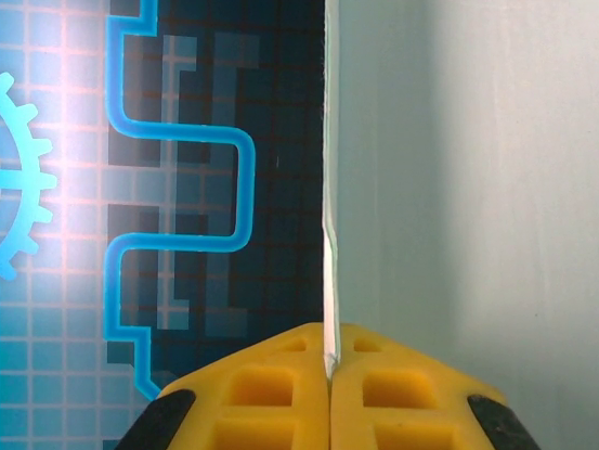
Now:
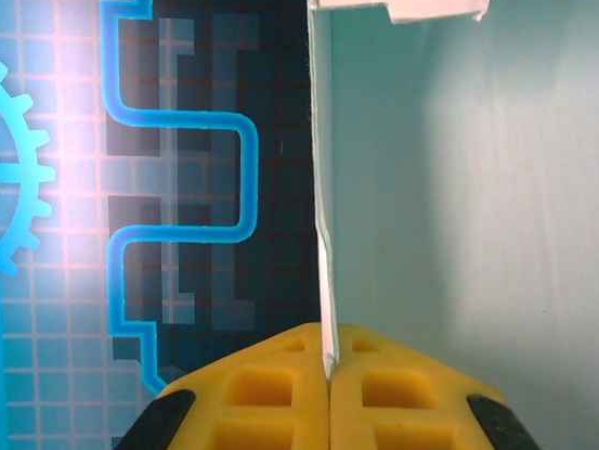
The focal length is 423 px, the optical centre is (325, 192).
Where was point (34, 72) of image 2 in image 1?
[39, 82]
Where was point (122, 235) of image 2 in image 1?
[121, 243]
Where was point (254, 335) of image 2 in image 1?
[245, 342]
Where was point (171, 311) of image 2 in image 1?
[166, 317]
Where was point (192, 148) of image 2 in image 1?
[191, 160]
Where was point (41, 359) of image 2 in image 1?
[36, 362]
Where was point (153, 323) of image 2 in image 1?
[147, 328]
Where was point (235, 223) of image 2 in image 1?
[231, 233]
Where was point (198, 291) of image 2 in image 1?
[193, 298]
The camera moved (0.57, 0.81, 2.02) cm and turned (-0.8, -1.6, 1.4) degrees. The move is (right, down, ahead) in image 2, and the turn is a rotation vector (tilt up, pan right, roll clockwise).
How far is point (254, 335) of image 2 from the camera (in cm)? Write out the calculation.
Match in image 1: (245, 342)
Lens distortion: small
Corrected for the turn = (245, 342) rotated by (0.8, 1.6, -1.4) degrees = (261, 336)
Shift in x = 261 − 254 = 7 px, too small to triangulate
Depth by eye ≈ 45.0 cm
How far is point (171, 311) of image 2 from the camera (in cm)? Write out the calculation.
Match in image 1: (166, 317)
Lens distortion: small
Corrected for the turn = (166, 317) rotated by (0.8, 1.6, -1.4) degrees = (183, 313)
Shift in x = 183 − 171 = 12 px
Pixels from centre = 183 − 325 = -142 px
Depth = (focal length × move right − pixels from centre × move ahead) / shift = (423 × 0.57 − (-142) × 2.02) / 12 = (241.11 − (-286.84)) / 12 = 527.95 / 12 = 44.0 cm
